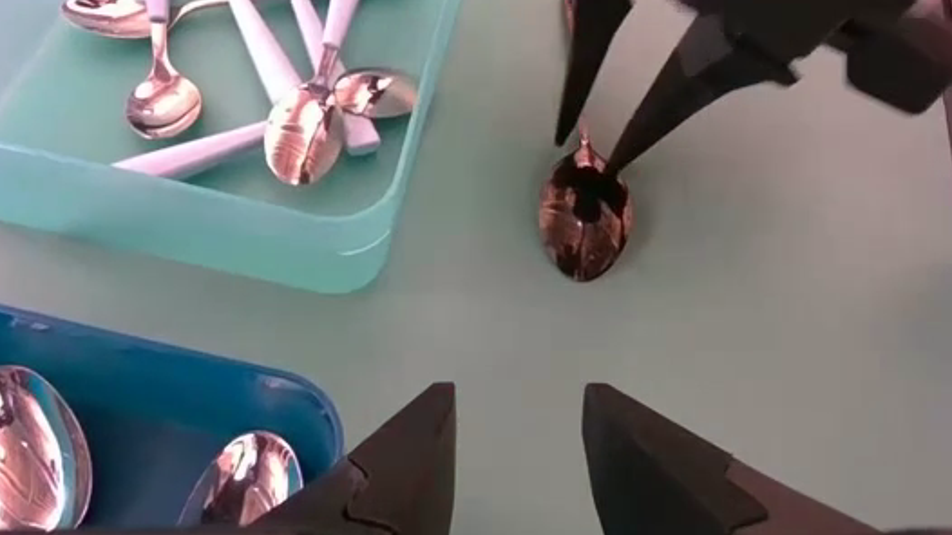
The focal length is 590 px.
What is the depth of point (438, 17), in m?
0.286
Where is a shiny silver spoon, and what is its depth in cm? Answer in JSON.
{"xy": [19, 450], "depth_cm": 16.7}
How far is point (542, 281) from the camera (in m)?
0.236
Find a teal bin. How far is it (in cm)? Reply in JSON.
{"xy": [6, 84], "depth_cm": 24.1}
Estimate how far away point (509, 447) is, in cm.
20.8
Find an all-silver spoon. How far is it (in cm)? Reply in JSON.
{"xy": [585, 199], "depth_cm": 23.9}
